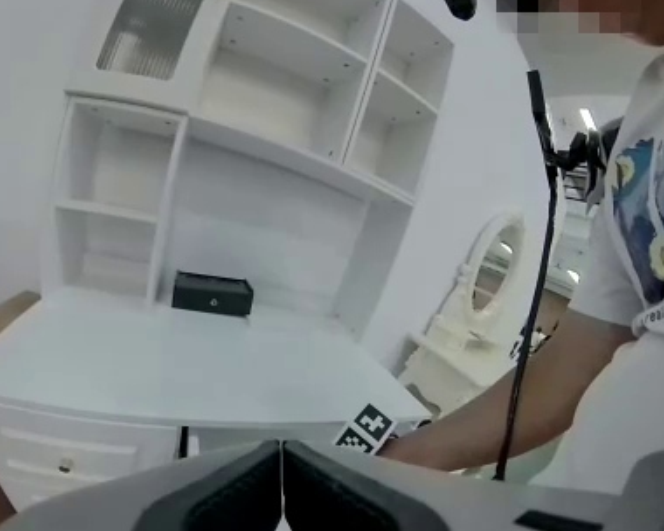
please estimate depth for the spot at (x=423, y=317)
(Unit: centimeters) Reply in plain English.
Estimated at 138.2 centimeters.
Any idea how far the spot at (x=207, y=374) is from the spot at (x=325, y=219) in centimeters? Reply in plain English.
Approximately 69.3 centimeters.
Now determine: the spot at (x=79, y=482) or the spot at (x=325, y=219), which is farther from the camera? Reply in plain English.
Probably the spot at (x=325, y=219).
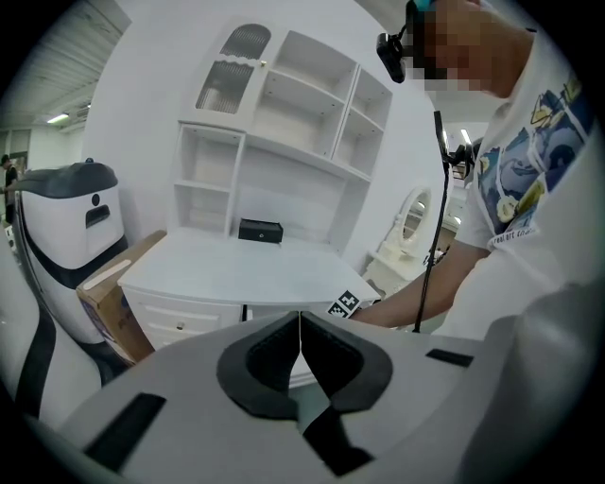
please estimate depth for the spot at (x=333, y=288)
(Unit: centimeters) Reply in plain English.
Estimated at 56.0 centimeters.
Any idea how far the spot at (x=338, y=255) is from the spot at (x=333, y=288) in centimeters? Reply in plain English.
Approximately 39.8 centimeters.
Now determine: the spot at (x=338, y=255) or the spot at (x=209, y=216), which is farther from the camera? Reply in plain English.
Probably the spot at (x=338, y=255).
